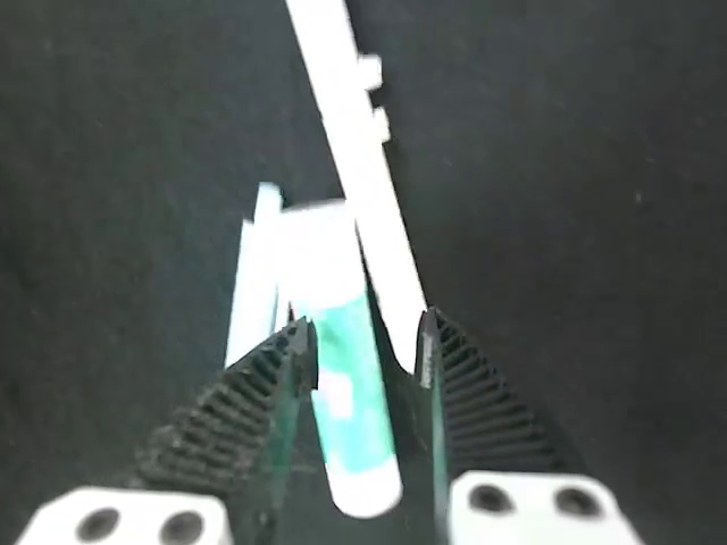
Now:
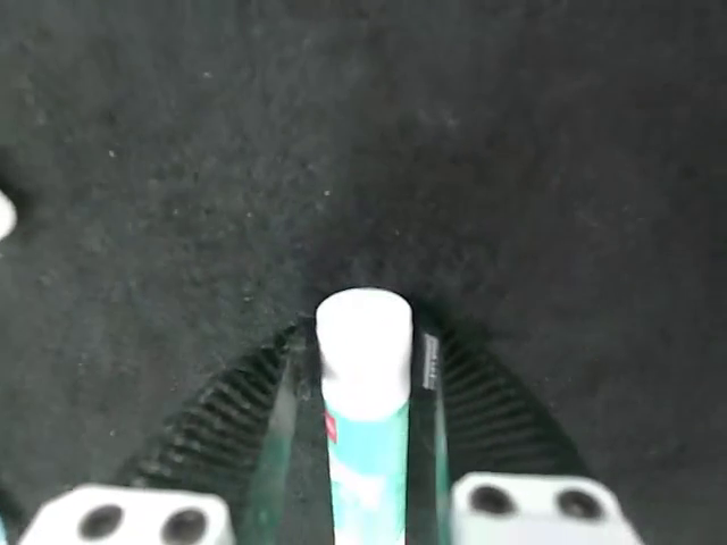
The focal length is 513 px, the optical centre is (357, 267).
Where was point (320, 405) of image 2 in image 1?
hidden
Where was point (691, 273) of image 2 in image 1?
out of view
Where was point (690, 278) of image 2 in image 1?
out of view
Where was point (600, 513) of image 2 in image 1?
on the gripper
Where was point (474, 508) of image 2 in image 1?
on the gripper
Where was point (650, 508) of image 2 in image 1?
out of view
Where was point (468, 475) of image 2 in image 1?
on the gripper
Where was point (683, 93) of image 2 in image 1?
out of view
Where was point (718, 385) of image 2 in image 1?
out of view
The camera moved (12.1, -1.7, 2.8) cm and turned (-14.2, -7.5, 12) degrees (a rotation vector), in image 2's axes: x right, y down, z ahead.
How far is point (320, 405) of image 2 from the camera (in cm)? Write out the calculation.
Match in image 1: hidden, so can't triangulate
Depth ≈ 13.5 cm
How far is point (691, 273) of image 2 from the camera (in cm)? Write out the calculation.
Match in image 1: out of view, so can't triangulate
Depth ≈ 10.9 cm
